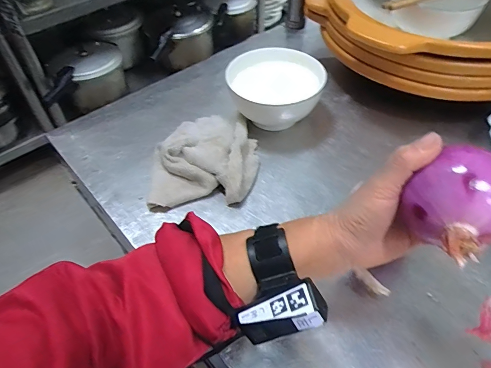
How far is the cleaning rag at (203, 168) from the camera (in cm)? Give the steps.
Edge pixels: (152, 165), (259, 164)
Actual size ≈ 14.0 cm
Size in pixels = √((259 − 152)² + (165 − 164)²) = 107 px
Focal length ≈ 380 px
Distance from the camera = focal length × actual size ÷ size in pixels = 380 × 14.0 ÷ 107 = 49.7 cm
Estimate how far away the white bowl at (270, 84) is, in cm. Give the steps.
Edge pixels: (225, 80), (327, 80)
Actual size ≈ 14.9 cm
Size in pixels = 327 − 225 = 102 px
Distance from the camera = focal length × actual size ÷ size in pixels = 380 × 14.9 ÷ 102 = 55.5 cm
